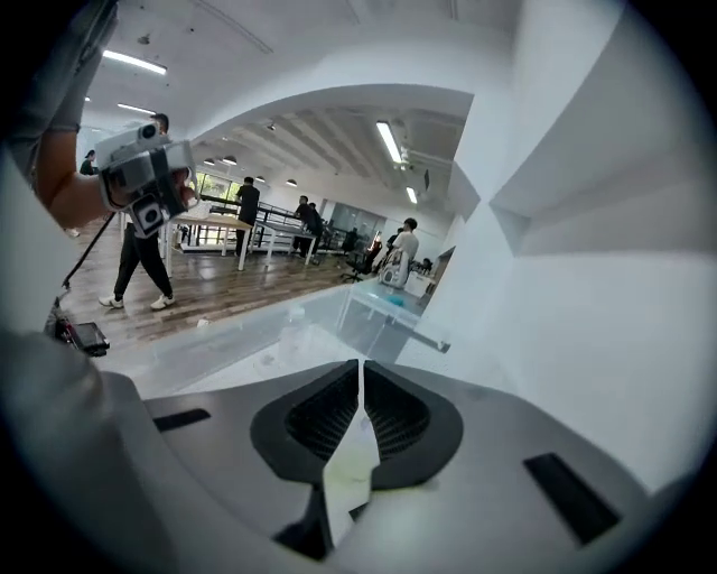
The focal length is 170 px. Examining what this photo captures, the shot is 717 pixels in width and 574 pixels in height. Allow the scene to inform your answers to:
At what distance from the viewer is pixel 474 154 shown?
49.3 centimetres

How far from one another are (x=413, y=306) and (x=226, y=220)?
2753 millimetres

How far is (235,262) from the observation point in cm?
259.1

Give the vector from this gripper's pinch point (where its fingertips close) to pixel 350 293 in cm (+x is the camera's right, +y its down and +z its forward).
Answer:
(-1.9, -2.9, 32.4)

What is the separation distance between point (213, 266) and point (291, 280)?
131.4cm

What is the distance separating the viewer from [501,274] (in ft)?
1.779

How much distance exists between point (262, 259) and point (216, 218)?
1326 millimetres

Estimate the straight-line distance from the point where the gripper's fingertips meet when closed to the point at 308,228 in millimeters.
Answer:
4240

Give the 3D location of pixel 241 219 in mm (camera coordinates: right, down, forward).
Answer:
(-2177, -1181, 2634)

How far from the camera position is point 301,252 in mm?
4340

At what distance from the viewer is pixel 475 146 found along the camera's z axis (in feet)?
1.586

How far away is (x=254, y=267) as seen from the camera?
272.9cm

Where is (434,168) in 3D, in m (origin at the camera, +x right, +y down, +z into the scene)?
(1.281, -2.003, 2.498)

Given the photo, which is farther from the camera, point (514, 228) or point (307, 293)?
point (307, 293)

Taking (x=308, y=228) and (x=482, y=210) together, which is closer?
(x=482, y=210)

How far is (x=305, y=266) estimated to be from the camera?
150.27 inches

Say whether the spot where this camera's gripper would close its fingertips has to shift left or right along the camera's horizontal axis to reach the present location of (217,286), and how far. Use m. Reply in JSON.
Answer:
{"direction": "left", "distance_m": 1.819}

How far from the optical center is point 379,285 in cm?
173.0

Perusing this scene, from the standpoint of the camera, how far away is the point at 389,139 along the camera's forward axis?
2233 mm

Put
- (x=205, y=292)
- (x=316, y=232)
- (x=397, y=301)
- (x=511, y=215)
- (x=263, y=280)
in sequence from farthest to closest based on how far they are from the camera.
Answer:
(x=316, y=232) > (x=263, y=280) > (x=205, y=292) > (x=397, y=301) > (x=511, y=215)

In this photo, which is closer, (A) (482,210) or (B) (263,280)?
(A) (482,210)

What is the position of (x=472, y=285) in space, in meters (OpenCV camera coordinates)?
(0.445, 0.006, 0.607)

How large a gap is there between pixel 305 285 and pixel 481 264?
272.8 centimetres

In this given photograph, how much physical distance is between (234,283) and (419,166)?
3568mm

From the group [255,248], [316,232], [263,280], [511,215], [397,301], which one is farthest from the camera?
[316,232]

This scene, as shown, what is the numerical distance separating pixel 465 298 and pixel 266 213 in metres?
4.078

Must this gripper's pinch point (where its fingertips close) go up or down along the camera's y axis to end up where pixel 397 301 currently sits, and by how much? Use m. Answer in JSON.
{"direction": "down", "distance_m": 0.089}
